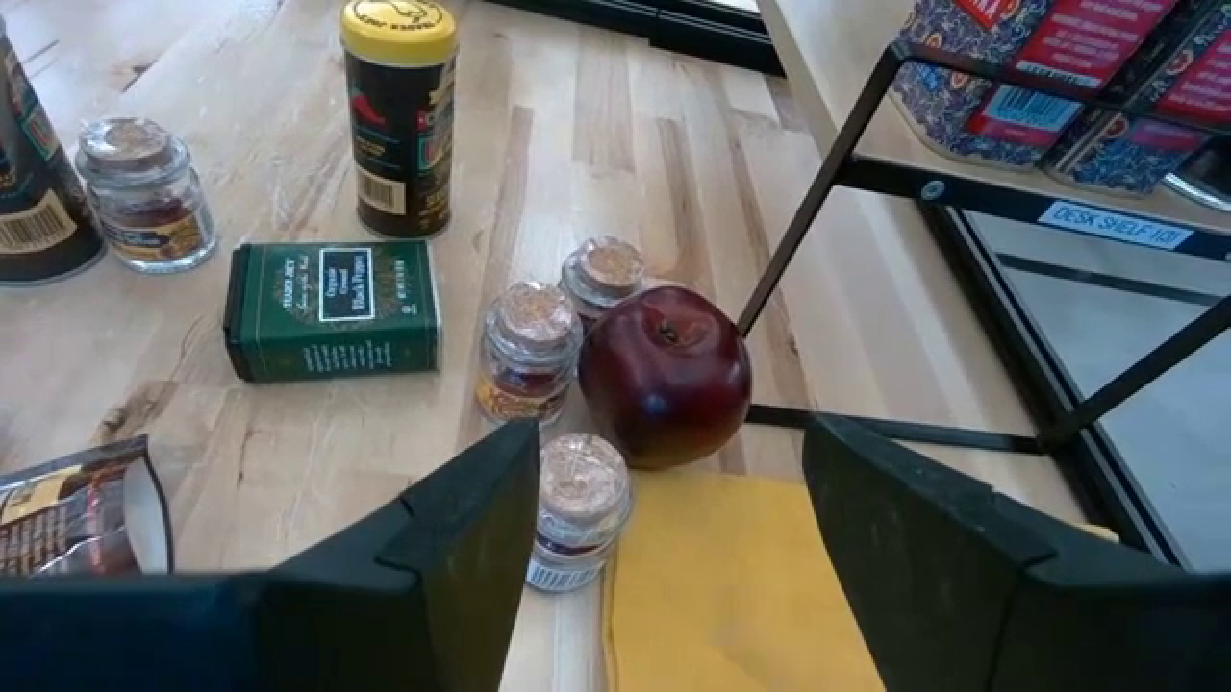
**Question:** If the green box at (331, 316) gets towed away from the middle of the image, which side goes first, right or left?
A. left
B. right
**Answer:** A. left

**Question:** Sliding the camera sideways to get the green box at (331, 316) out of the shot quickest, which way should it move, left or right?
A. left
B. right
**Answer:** B. right

